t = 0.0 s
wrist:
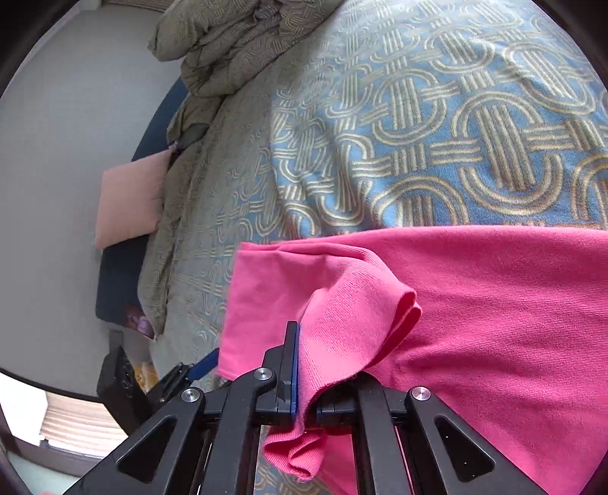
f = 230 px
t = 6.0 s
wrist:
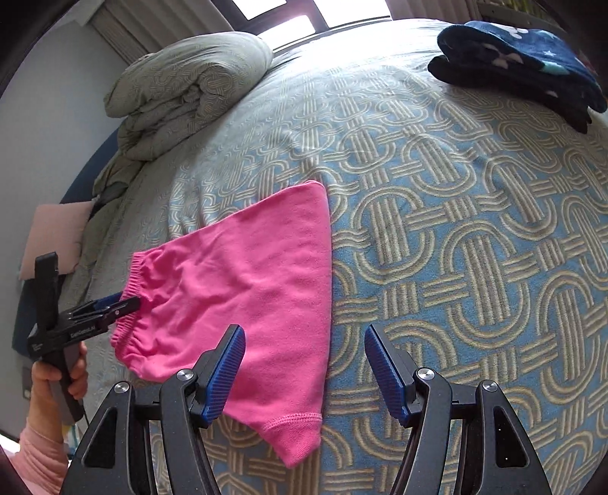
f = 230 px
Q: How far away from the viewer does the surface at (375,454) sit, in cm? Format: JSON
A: {"answer_cm": 10.7}
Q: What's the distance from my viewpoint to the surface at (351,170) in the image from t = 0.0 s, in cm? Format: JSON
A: {"answer_cm": 16.6}
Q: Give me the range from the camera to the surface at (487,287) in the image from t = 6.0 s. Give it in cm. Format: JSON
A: {"answer_cm": 11.9}
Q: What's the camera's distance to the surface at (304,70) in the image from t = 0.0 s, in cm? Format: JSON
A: {"answer_cm": 29.1}
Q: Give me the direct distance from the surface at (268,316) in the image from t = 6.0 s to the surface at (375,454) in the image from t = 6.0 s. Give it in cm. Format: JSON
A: {"answer_cm": 11.9}
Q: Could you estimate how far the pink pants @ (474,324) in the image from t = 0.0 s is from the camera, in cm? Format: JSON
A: {"answer_cm": 8.2}
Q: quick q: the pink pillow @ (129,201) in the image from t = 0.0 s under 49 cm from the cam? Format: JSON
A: {"answer": false}
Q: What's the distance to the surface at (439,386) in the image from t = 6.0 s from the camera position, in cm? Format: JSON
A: {"answer_cm": 6.8}
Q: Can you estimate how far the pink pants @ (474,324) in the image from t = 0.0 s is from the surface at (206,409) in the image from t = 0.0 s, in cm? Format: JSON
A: {"answer_cm": 11.1}
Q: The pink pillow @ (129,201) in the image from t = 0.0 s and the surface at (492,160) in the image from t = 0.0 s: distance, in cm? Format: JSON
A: {"answer_cm": 106.9}
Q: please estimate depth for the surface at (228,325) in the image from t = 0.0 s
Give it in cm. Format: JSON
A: {"answer_cm": 23.5}
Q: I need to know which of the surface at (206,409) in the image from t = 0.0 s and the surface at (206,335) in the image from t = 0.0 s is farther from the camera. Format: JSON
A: {"answer": "surface at (206,335) in the image from t = 0.0 s"}
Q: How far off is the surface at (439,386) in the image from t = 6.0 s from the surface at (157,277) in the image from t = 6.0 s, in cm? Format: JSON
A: {"answer_cm": 31.1}
